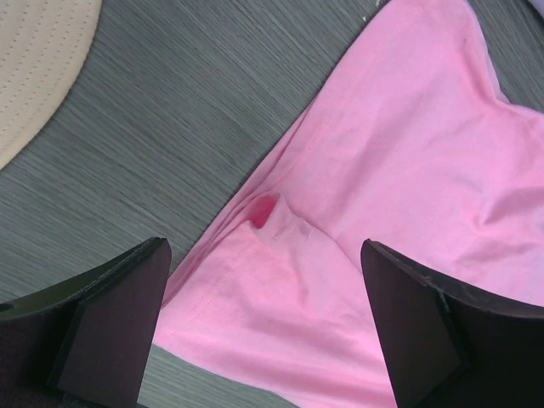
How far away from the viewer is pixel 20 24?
0.168 metres

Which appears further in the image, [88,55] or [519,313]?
[88,55]

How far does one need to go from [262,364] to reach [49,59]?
23.9cm

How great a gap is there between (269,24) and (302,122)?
66 millimetres

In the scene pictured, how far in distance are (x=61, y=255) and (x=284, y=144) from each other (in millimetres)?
159

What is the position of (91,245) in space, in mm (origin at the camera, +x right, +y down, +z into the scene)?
(-114, 25, 208)

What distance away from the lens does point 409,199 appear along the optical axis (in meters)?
0.271

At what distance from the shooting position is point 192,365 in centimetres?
24.5

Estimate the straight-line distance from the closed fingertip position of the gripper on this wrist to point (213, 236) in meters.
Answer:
0.087

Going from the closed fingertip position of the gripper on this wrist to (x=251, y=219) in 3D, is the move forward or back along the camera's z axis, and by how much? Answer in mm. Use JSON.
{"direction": "forward", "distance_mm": 82}

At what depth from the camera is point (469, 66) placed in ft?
0.853

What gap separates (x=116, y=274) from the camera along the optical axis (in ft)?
0.325

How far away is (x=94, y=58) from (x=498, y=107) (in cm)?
30.3

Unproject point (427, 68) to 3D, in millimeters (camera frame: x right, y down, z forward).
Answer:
(117, -104, 250)

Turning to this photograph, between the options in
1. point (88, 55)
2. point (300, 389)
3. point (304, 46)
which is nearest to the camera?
point (88, 55)

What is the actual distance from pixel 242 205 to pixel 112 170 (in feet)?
0.277

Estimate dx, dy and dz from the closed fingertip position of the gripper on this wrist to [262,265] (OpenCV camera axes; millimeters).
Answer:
(-4, 24, 88)

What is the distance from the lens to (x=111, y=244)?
211mm

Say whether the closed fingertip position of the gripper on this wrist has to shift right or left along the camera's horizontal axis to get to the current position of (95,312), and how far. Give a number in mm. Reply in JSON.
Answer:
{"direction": "left", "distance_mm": 43}

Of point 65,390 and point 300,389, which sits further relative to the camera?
point 300,389

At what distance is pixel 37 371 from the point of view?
2.56 inches

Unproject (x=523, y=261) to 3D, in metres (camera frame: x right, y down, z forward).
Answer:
(0.246, 0.054, 0.324)

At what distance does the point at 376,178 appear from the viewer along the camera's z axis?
10.15 inches

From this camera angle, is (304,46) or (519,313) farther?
(304,46)

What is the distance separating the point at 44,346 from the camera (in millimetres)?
67

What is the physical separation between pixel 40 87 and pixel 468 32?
0.960ft

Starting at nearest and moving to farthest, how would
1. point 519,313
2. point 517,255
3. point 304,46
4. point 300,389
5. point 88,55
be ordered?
1. point 519,313
2. point 88,55
3. point 304,46
4. point 300,389
5. point 517,255
